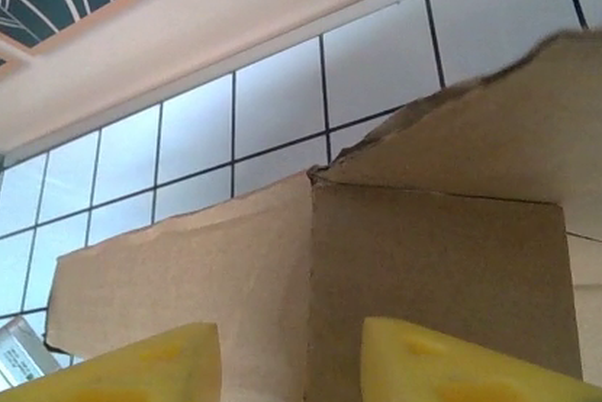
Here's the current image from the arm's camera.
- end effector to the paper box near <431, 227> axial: 4 centimetres
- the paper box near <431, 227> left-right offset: 3 centimetres to the right
